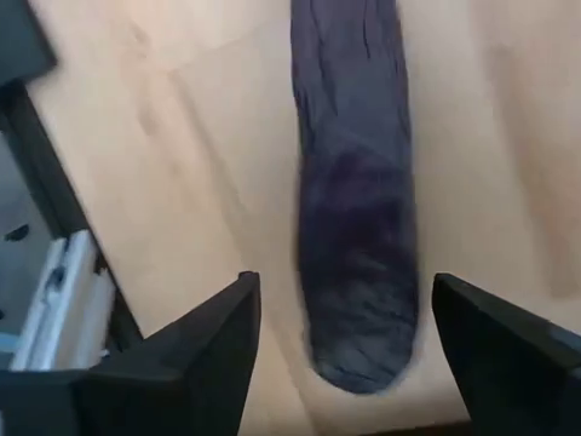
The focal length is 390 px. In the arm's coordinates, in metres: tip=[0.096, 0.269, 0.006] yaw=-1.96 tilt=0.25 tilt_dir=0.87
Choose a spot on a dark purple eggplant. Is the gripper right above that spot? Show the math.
Dark purple eggplant: pixel (352, 206)
Spot straight below the gripper: (358, 271)
Gap right in the image ≈ -0.003 m
Gap up in the image ≈ 0.020 m
Image right, in the arm's axes = (cos(yaw), sin(yaw)) = (cos(-1.96), sin(-1.96)) = (-0.379, -0.925)
Image up, in the arm's axes = (-sin(yaw), cos(yaw)) = (0.925, -0.379)
Move = gap right × image right + gap up × image up = -0.003 × (-0.379, -0.925) + 0.020 × (0.925, -0.379) = (0.020, -0.005) m
Goal = tip + move = (0.096, 0.269) + (0.020, -0.005) = (0.116, 0.264) m
Length of the move = √(0.020² + (-0.005)²) = 0.021 m
Lined up (within 0.02 m)? 0.021 ≥ 0.02, so no
